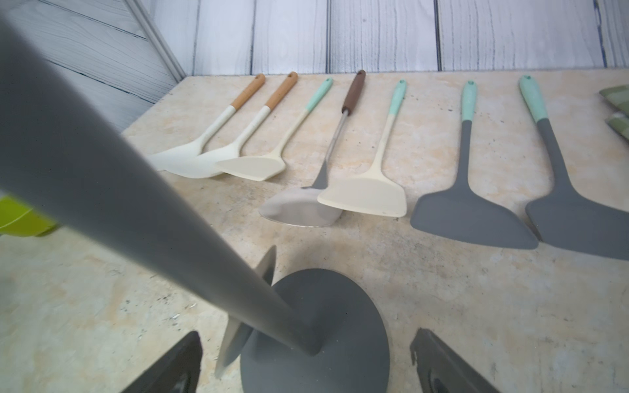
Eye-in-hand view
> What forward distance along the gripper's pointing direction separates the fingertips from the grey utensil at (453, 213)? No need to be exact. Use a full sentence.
The axial distance from the jaws to the grey utensil at (453, 213) is 5 in.
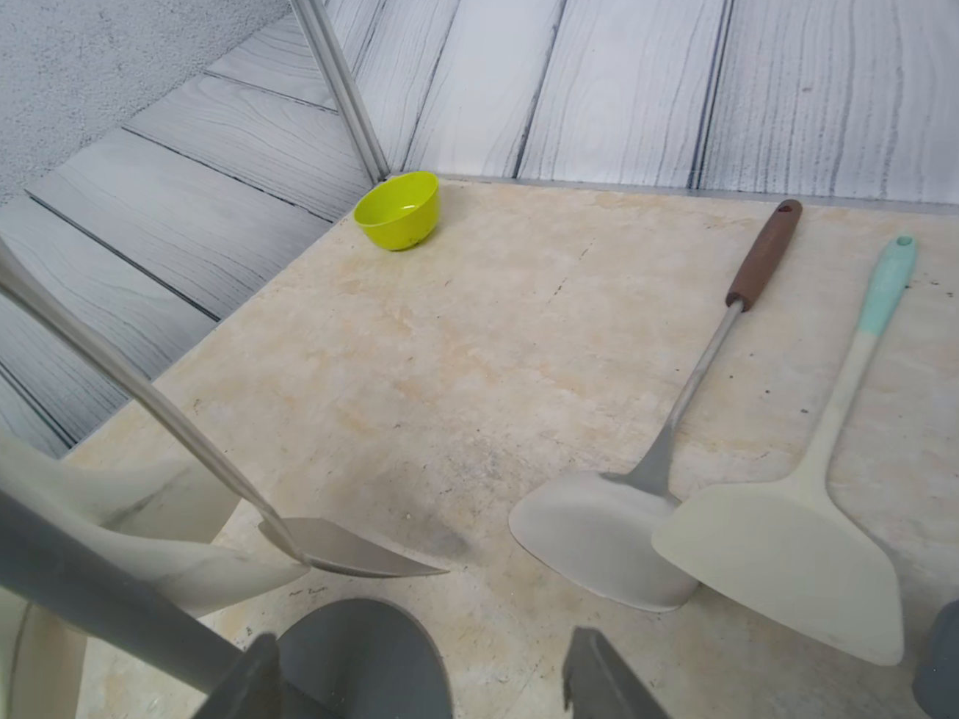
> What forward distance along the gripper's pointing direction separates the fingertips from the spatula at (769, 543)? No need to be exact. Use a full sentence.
The axial distance from the jaws to the spatula at (769, 543) is 5 in.
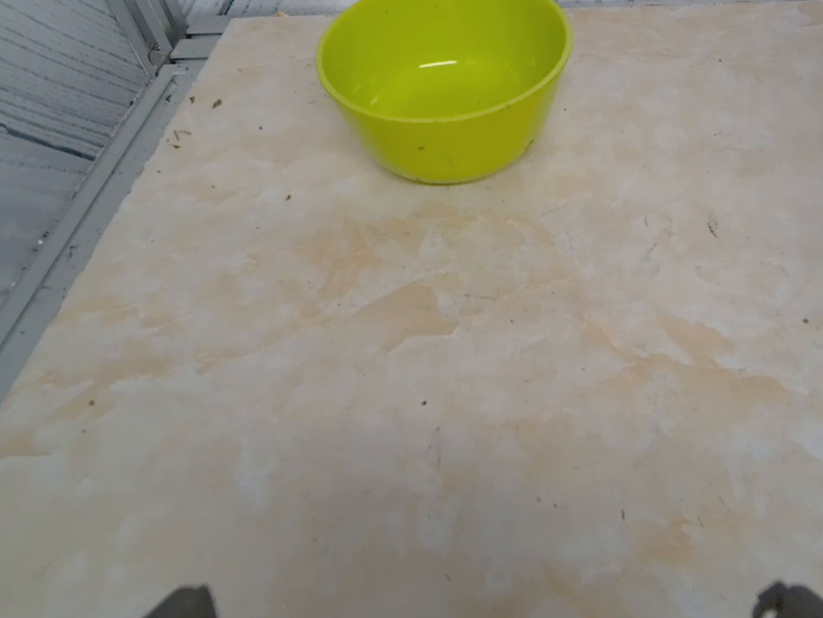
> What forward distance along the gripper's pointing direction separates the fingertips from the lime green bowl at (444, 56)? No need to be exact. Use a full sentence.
The axial distance from the jaws to the lime green bowl at (444, 56) is 11 in.
